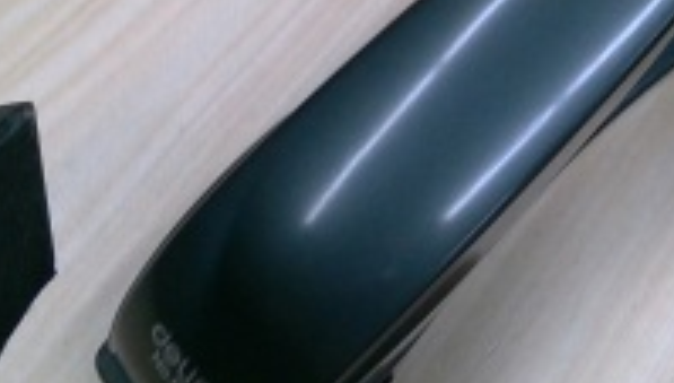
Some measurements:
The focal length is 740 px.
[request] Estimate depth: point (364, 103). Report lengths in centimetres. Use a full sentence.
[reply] The camera sees point (364, 103) at a depth of 12.4 centimetres.
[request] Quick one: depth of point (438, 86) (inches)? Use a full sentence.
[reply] Point (438, 86) sits 4.8 inches from the camera.
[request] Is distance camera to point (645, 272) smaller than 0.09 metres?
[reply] no
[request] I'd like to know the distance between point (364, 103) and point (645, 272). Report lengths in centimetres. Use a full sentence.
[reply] Between point (364, 103) and point (645, 272), the distance is 11.0 centimetres.
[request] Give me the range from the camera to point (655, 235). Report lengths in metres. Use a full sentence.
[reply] The estimated depth of point (655, 235) from the camera is 0.198 metres.
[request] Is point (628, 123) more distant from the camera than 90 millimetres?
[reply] yes
